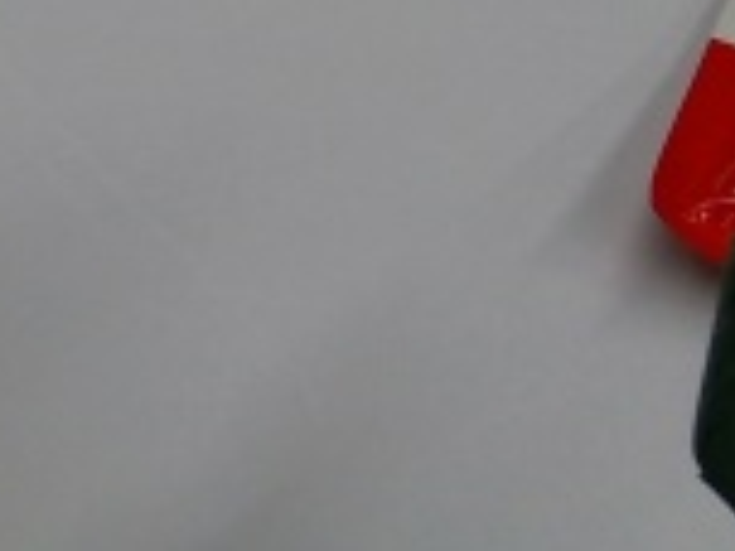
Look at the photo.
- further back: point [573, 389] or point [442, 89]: Point [442, 89].
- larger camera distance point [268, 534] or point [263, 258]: Point [263, 258].
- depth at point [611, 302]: 0.20 m.
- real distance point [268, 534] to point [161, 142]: 0.09 m.
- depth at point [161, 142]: 0.21 m.
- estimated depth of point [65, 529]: 0.16 m.
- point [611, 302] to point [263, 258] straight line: 0.06 m.
